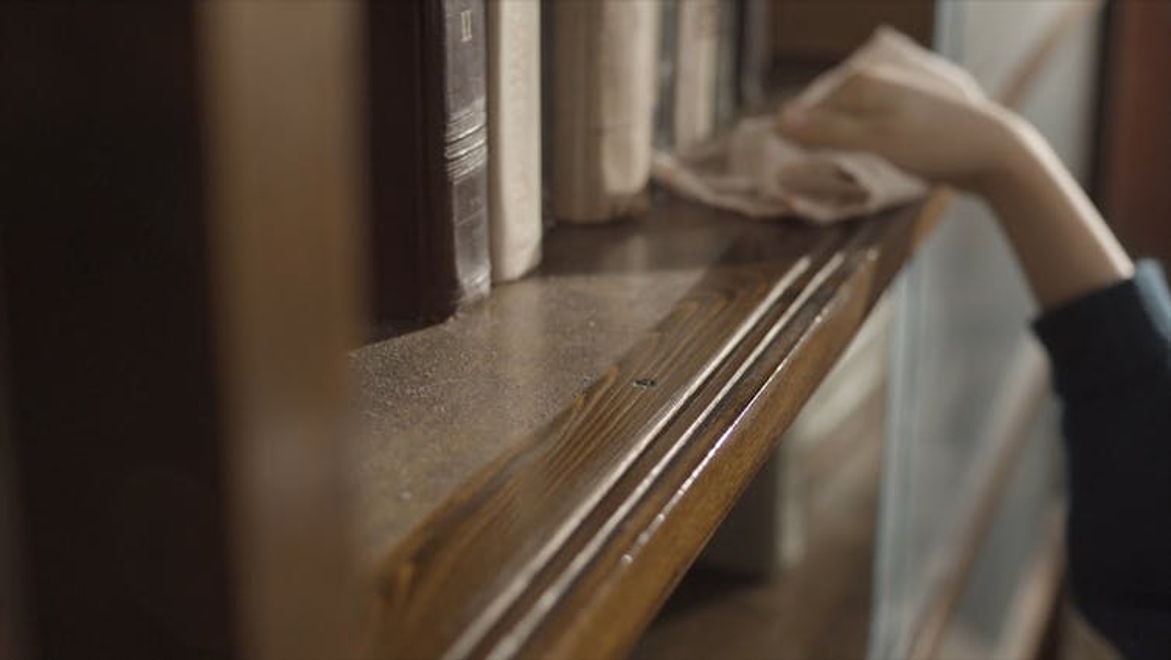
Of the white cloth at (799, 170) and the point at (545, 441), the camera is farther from the white cloth at (799, 170).
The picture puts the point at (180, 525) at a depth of thirty-five inches.
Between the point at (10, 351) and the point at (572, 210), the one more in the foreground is the point at (10, 351).
